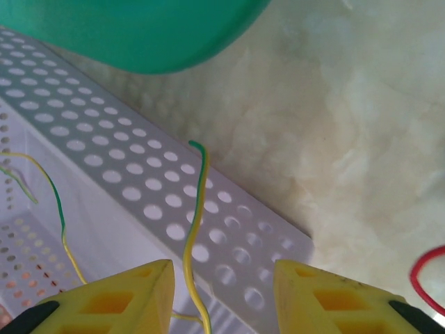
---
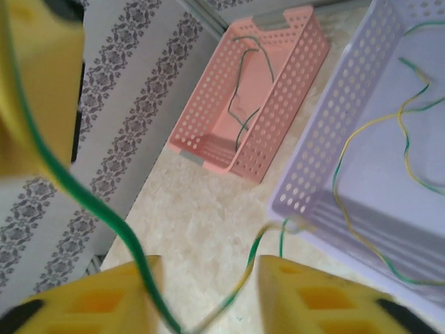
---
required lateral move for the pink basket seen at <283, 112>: right
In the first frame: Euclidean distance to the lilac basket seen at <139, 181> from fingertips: 3 inches
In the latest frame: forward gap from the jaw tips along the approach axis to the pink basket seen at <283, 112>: 15 inches
